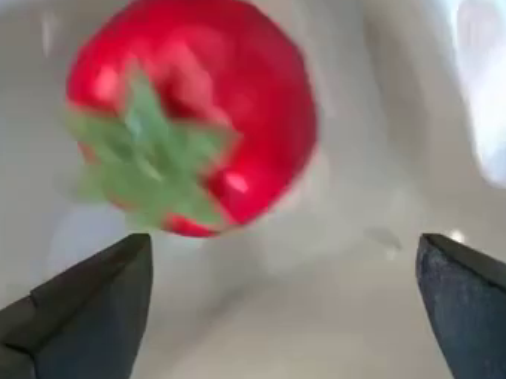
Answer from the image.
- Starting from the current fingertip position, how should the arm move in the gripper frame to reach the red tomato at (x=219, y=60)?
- Left: 1.7 cm, then up: 4.2 cm, then forward: 1.8 cm
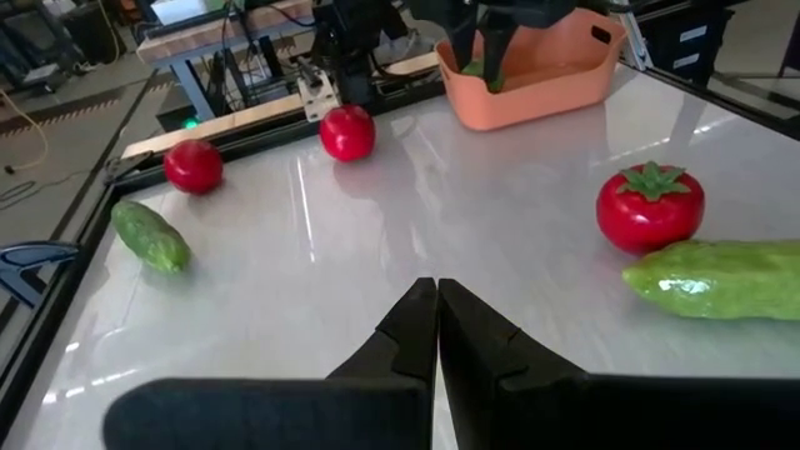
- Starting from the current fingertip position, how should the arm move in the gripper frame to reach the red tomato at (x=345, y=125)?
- Left: 7.8 cm, then up: 0.7 cm, then forward: 38.6 cm
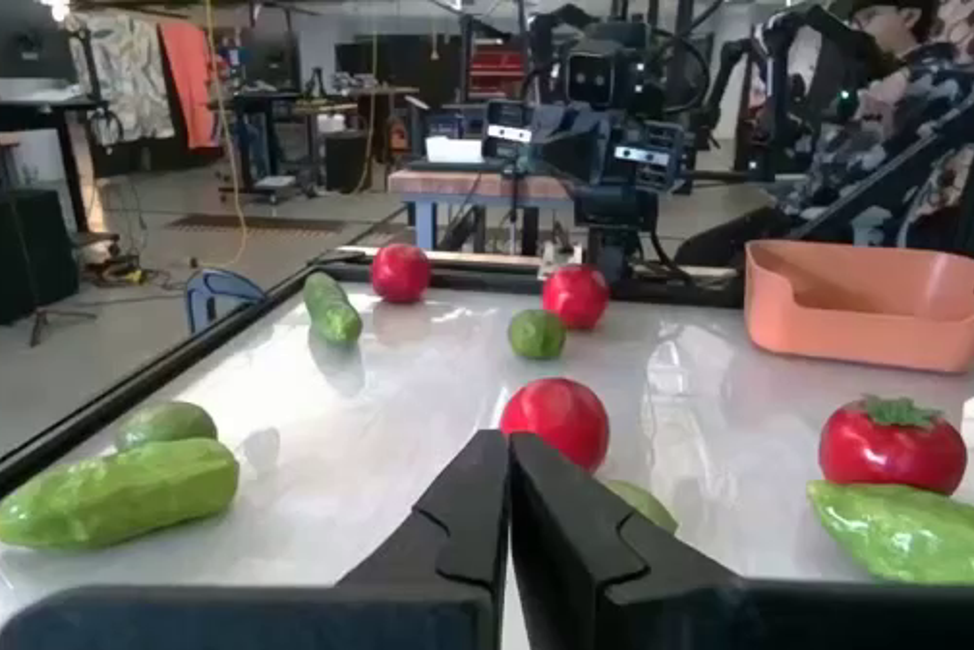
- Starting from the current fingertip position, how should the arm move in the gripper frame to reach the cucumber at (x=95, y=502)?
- Left: 19.5 cm, then down: 12.5 cm, then forward: 17.7 cm
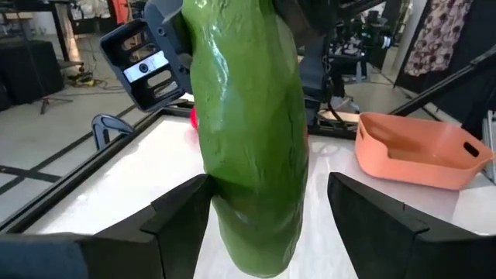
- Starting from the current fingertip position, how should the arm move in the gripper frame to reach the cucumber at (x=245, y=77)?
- Left: 1.2 cm, then up: 4.7 cm, then back: 1.1 cm
